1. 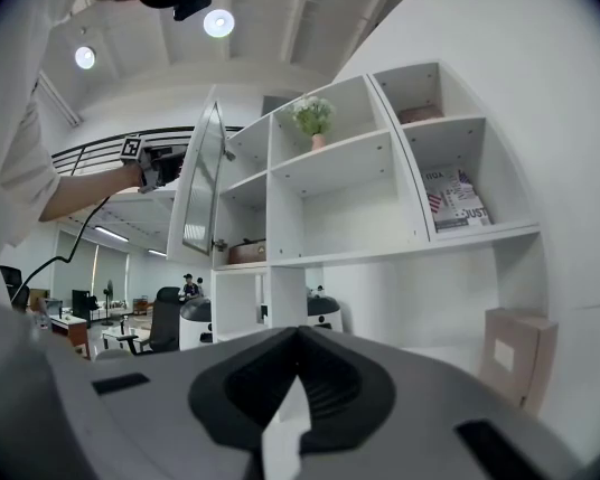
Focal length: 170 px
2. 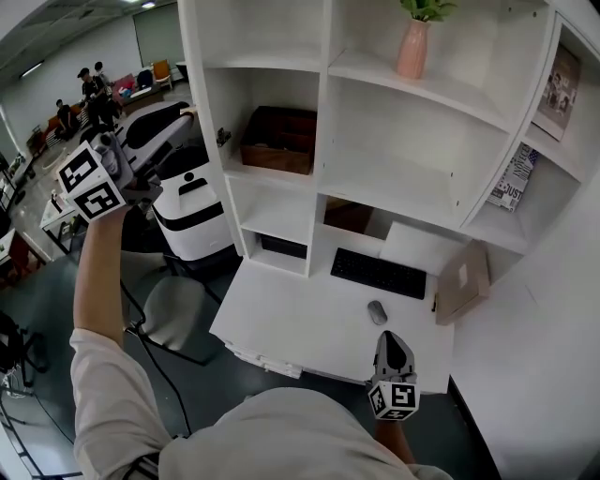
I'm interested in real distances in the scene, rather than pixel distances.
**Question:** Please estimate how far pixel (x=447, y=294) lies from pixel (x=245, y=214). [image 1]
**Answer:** 98.3 cm

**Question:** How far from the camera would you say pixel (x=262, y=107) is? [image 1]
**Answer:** 287.0 cm

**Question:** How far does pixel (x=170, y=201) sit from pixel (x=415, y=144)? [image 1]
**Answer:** 312.2 cm

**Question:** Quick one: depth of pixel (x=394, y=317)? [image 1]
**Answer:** 86.8 cm

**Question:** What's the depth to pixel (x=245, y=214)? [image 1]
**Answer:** 78.7 cm

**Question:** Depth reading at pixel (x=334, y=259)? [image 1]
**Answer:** 39.6 cm

